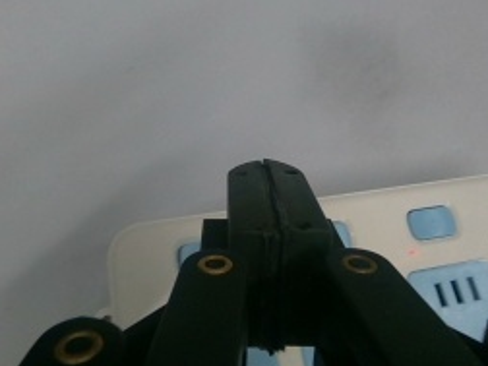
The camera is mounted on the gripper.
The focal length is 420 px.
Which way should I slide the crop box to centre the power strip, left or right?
right
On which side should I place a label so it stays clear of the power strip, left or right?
left
